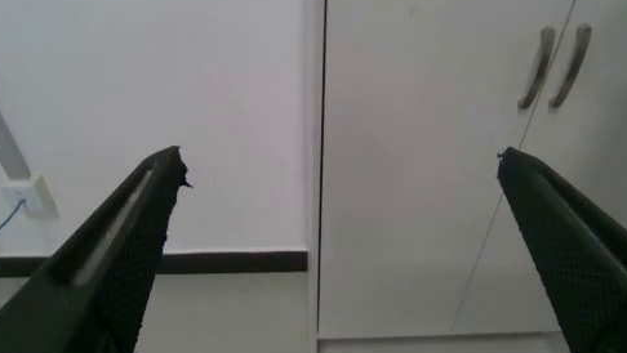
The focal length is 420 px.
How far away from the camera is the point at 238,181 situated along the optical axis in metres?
0.744

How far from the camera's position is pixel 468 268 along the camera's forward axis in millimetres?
571

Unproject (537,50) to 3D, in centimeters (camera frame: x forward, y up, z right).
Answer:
(38.4, 11.4, 20.2)

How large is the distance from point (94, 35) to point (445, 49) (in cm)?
47.6

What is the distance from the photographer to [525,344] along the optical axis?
774mm

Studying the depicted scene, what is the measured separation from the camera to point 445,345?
77.3 centimetres

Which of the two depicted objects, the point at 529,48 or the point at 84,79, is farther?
the point at 84,79

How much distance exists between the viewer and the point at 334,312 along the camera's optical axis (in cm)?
61.4

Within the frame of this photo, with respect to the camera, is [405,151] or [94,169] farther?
[94,169]

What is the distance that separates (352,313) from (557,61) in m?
0.419

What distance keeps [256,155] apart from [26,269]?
53.5cm

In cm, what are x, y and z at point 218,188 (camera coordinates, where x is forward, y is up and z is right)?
(75.1, -2.2, -16.9)

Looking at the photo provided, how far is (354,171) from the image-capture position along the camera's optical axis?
0.450 meters

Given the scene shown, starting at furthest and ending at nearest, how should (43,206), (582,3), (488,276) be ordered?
(43,206) > (488,276) > (582,3)

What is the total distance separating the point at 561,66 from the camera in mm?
395

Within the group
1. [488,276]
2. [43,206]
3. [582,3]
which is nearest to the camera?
[582,3]

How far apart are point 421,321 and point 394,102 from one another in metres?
0.390

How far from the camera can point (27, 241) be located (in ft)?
2.622

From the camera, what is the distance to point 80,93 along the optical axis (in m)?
0.630

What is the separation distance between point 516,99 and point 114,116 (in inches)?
22.19

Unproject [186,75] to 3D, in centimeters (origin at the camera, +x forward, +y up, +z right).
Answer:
(62.6, 15.0, -18.9)

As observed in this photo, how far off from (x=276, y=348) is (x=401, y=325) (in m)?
0.248

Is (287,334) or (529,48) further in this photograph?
(287,334)
